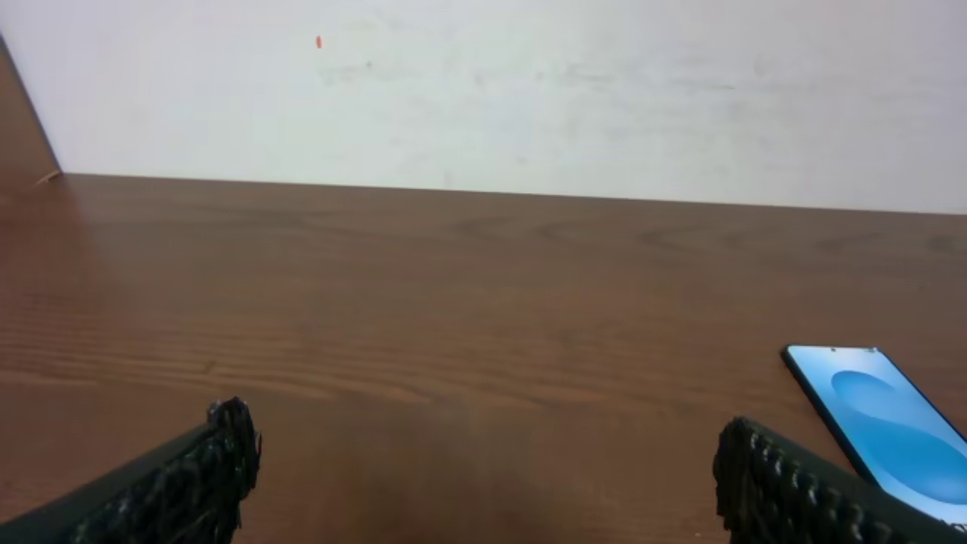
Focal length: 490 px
viewer distance to the phone at 904,446	0.295 m
lateral move to align with the phone at 904,446	right by 0.253 m
wrist image vertical delta from the tool axis to the phone at 904,446	down by 0.152 m
